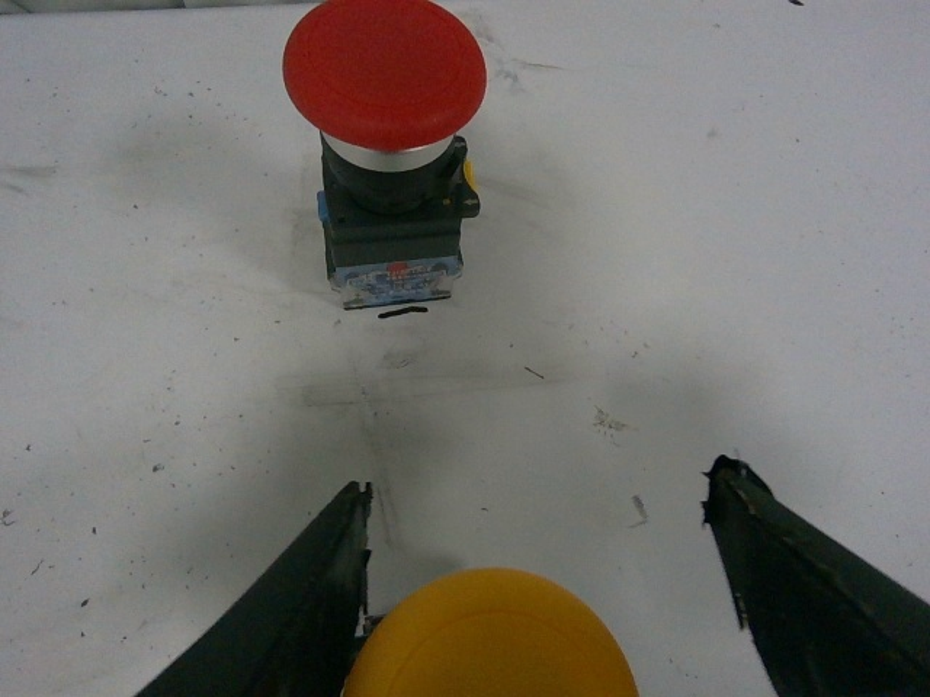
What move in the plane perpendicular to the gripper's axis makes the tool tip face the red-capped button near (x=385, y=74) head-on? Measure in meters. left 0.02 meters, up 0.06 meters
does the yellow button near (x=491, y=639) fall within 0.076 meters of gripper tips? yes
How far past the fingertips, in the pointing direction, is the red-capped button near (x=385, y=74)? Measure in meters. 0.04 meters
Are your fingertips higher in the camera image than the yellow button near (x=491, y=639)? yes
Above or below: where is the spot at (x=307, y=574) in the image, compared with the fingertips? below
